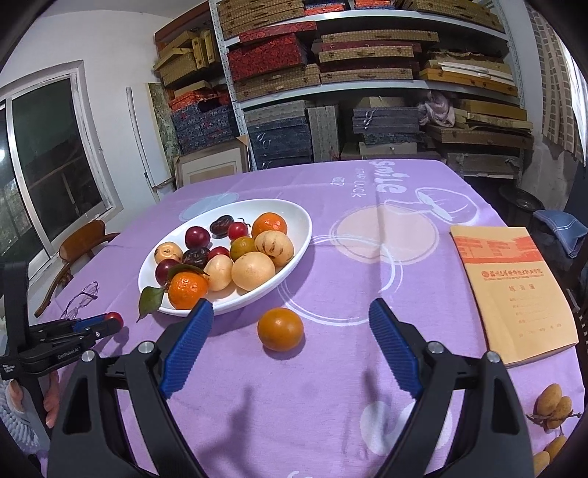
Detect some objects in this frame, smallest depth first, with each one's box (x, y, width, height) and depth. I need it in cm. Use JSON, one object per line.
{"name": "orange fruit", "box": [257, 308, 47, 44], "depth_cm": 17.1}
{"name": "orange fruit", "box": [168, 272, 40, 38], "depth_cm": 20.5}
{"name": "beige round fruit", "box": [232, 252, 44, 39], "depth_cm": 22.3}
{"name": "beige round fruit", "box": [204, 254, 29, 37], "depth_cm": 23.6}
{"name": "beige round fruit", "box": [255, 231, 39, 36], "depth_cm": 24.0}
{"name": "orange fruit", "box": [251, 212, 36, 27], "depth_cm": 28.3}
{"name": "beige round fruit", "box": [154, 242, 29, 22], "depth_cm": 29.9}
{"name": "white oval plate", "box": [138, 199, 174, 118], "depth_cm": 31.7}
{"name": "dark wrinkled date", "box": [209, 215, 25, 24], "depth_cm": 35.9}
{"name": "red patterned box", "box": [227, 33, 80, 48], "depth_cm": 90.7}

